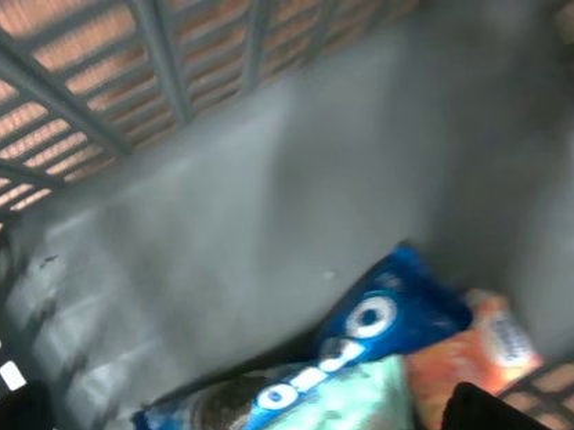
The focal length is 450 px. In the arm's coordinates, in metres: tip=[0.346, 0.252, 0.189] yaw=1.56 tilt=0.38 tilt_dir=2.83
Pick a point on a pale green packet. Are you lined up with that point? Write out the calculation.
Pale green packet: pixel (350, 419)
Spot straight below the gripper: (210, 281)
Error right in the picture ≈ 0.071 m
Error up in the picture ≈ -0.065 m
Picture right, in the arm's axes = (cos(yaw), sin(yaw)) = (cos(1.56), sin(1.56)) = (0.011, 1.000)
Picture up, in the arm's axes = (-sin(yaw), cos(yaw)) = (-1.000, 0.011)
Move = error right × picture right + error up × picture up = 0.071 × (0.011, 1.000) + (-0.065) × (-1.000, 0.011) = (0.066, 0.070) m
Goal = tip + move = (0.346, 0.252) + (0.066, 0.070) = (0.412, 0.322) m
Distance to move = √(0.066² + 0.070²) = 0.096 m
Lined up (within 0.02 m)? 0.096 ≥ 0.02, so no
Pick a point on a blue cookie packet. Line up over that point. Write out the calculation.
Blue cookie packet: pixel (397, 313)
Spot straight below the gripper: (210, 281)
Error right in the picture ≈ 0.096 m
Error up in the picture ≈ -0.011 m
Picture right, in the arm's axes = (cos(yaw), sin(yaw)) = (cos(1.56), sin(1.56)) = (0.011, 1.000)
Picture up, in the arm's axes = (-sin(yaw), cos(yaw)) = (-1.000, 0.011)
Move = error right × picture right + error up × picture up = 0.096 × (0.011, 1.000) + (-0.011) × (-1.000, 0.011) = (0.012, 0.096) m
Goal = tip + move = (0.346, 0.252) + (0.012, 0.096) = (0.358, 0.348) m
Distance to move = √(0.012² + 0.096²) = 0.097 m
Lined up before the move (within 0.02 m)? 0.097 ≥ 0.02, so no
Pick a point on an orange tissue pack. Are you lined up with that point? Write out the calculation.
Orange tissue pack: pixel (486, 357)
Spot straight below the gripper: (210, 281)
Error right in the picture ≈ 0.153 m
Error up in the picture ≈ -0.039 m
Picture right, in the arm's axes = (cos(yaw), sin(yaw)) = (cos(1.56), sin(1.56)) = (0.011, 1.000)
Picture up, in the arm's axes = (-sin(yaw), cos(yaw)) = (-1.000, 0.011)
Move = error right × picture right + error up × picture up = 0.153 × (0.011, 1.000) + (-0.039) × (-1.000, 0.011) = (0.041, 0.153) m
Goal = tip + move = (0.346, 0.252) + (0.041, 0.153) = (0.387, 0.405) m
Distance to move = √(0.041² + 0.153²) = 0.158 m
Lined up (within 0.02 m)? 0.158 ≥ 0.02, so no
